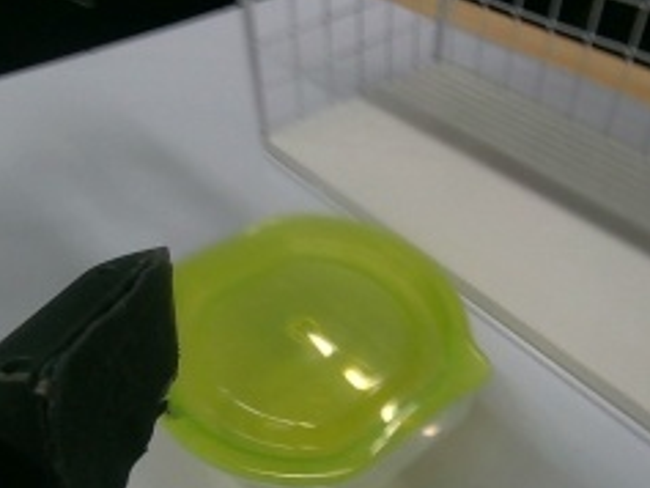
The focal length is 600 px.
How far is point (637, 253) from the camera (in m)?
0.283
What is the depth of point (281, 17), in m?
0.518
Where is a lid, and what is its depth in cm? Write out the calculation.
Position in the image: (333, 357)
Edges: (164, 420), (446, 279)
Size in the image = sqrt((446 - 164)^2 + (420 - 279)^2) = 315 px
Real size: about 9.9 cm
Distance = focal length * real size / size in the image = 600 * 9.9 / 315 = 18.9 cm
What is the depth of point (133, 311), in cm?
7.3
